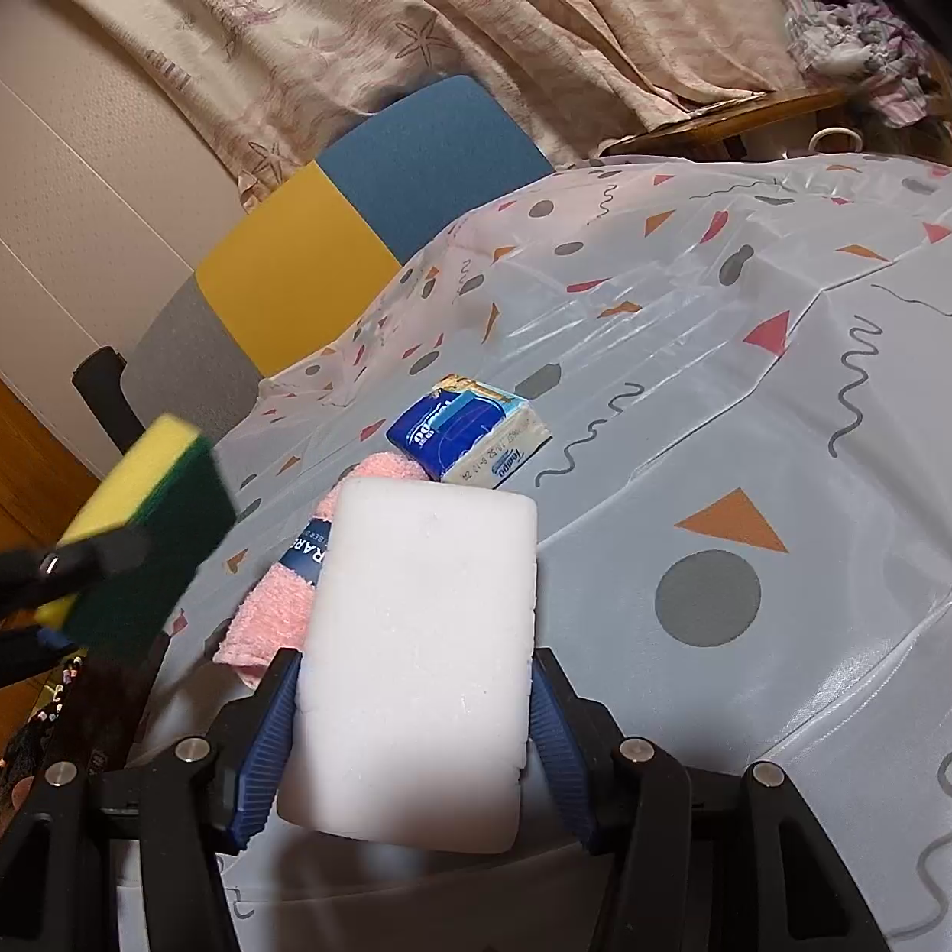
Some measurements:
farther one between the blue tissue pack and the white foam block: the blue tissue pack
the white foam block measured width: 2.2 inches
